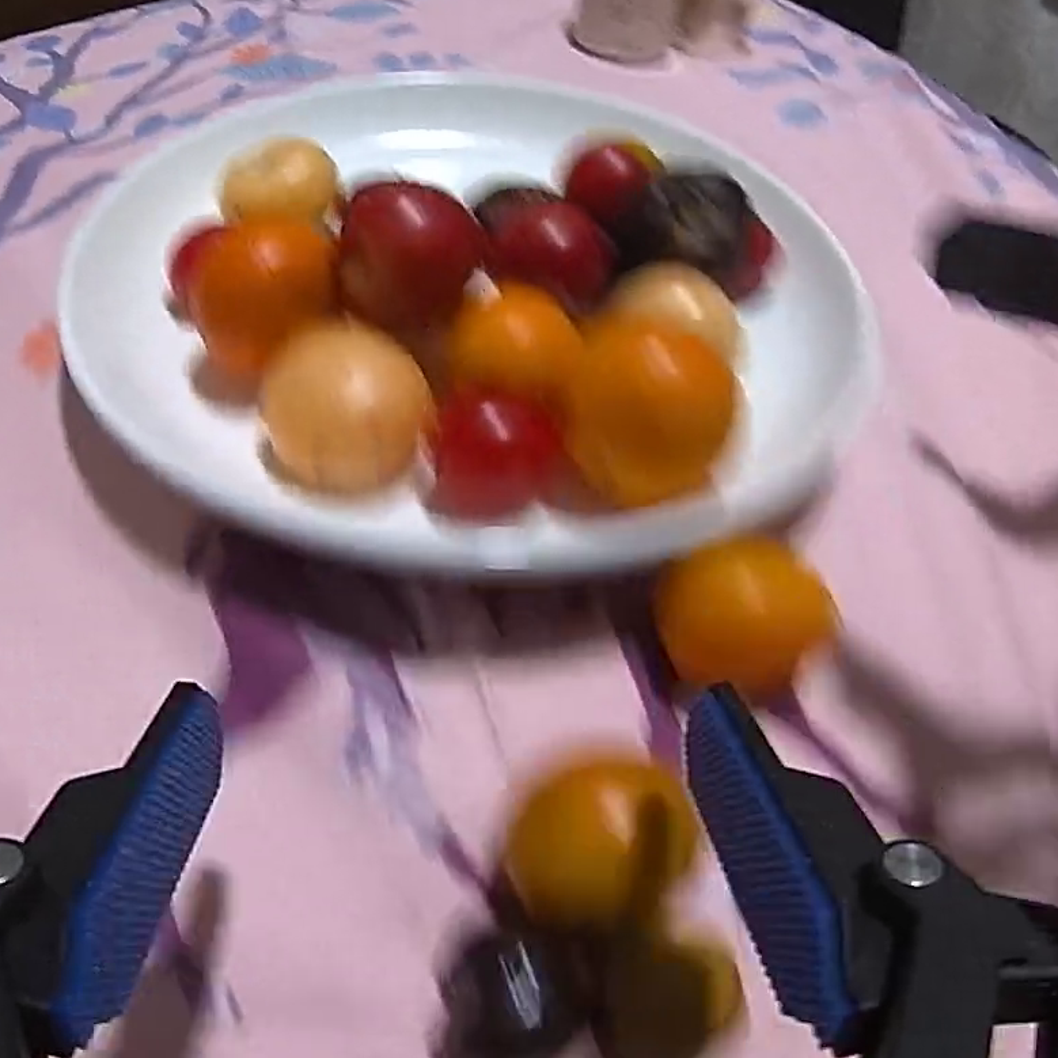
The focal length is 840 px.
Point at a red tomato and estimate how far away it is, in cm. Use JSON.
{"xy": [497, 448], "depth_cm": 19.4}
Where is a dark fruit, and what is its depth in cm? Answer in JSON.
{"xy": [512, 1000], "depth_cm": 12.2}
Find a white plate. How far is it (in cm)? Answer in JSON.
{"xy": [459, 129], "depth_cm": 33.4}
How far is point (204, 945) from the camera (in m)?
0.14
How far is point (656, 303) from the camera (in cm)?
21.9
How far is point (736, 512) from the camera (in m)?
0.18
